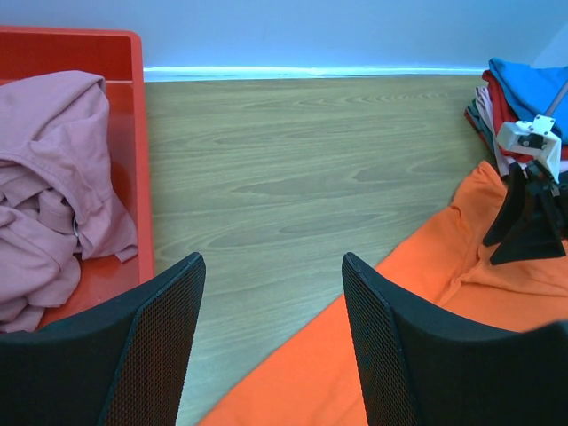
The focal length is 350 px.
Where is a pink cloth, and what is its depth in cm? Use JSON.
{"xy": [53, 177], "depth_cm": 31.6}
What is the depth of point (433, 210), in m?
0.538
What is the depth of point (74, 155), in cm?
34.3
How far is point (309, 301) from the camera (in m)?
0.423
